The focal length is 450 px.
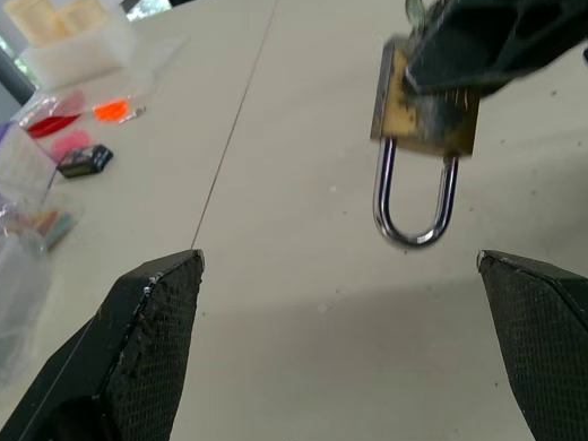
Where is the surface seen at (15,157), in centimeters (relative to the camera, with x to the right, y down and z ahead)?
(-23.1, -5.2, 36.9)

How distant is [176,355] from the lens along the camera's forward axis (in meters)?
0.080

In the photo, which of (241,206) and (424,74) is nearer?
(424,74)

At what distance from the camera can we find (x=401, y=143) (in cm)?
10.3

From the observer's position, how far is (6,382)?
0.253m

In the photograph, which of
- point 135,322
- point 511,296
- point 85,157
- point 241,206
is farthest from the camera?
point 85,157

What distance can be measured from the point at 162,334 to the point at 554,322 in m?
0.065

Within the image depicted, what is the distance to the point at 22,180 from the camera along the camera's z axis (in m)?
0.364

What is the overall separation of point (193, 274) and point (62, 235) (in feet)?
0.963

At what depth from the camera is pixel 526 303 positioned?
81mm

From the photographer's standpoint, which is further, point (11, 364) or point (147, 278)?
point (11, 364)

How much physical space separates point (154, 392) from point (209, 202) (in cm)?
25.2

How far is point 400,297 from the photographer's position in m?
0.215

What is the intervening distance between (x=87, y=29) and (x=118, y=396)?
59.0 cm

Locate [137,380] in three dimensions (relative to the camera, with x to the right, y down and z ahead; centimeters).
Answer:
(-2.3, 2.4, 6.5)

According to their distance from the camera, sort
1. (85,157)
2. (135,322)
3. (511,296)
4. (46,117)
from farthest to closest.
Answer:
1. (46,117)
2. (85,157)
3. (511,296)
4. (135,322)

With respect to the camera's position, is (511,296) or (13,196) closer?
(511,296)

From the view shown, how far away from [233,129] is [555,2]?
31.1cm

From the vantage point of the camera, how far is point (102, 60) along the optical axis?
1.824ft

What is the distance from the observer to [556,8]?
0.085m

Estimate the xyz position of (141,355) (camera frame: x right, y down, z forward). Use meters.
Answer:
(-0.023, 0.020, 0.067)

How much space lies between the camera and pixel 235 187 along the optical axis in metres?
0.318
